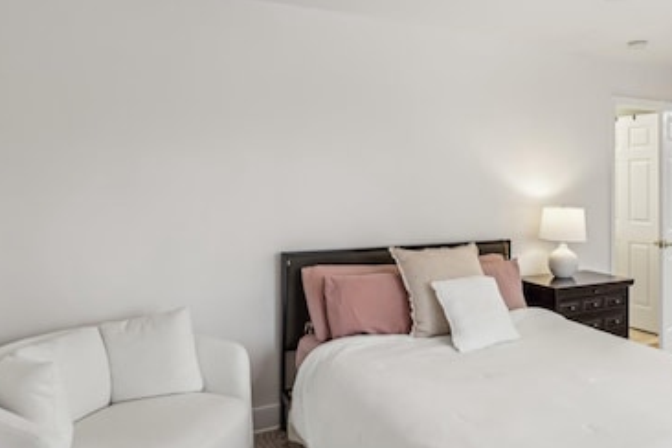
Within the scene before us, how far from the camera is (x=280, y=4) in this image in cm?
332

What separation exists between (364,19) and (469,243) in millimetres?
1630

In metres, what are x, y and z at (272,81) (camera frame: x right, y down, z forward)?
(-0.35, -0.83, 3.34)

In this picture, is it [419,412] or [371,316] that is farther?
[371,316]

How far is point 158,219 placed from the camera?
3.17 m

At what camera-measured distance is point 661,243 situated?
439 cm

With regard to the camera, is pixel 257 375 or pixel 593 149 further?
pixel 593 149

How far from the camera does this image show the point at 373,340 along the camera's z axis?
2.89 meters

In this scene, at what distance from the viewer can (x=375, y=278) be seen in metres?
3.14

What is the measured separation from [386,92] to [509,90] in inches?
40.2

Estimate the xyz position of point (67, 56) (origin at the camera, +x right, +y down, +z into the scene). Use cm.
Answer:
(-130, -84, 297)

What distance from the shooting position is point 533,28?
140 inches

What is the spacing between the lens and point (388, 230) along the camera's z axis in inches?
143

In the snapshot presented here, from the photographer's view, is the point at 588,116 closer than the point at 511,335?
No

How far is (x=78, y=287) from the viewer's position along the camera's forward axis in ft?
9.99

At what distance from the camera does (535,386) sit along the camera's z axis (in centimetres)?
220

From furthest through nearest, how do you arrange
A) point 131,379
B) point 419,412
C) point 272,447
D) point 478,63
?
point 478,63 > point 272,447 > point 131,379 > point 419,412

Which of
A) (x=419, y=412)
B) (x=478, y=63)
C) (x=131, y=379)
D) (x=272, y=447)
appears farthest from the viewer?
(x=478, y=63)

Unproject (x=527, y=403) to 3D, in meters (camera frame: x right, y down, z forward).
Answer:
(0.71, 0.65, 2.05)

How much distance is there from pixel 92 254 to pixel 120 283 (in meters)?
0.20

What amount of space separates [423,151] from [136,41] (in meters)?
1.79

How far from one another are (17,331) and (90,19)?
5.07 ft

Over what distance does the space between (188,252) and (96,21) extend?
4.15 feet
